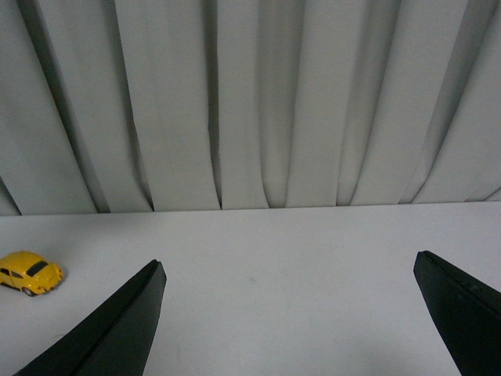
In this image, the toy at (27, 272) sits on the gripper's left.
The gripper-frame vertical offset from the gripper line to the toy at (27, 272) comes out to 231 mm down.
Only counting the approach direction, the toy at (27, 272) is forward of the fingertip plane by 227 mm.
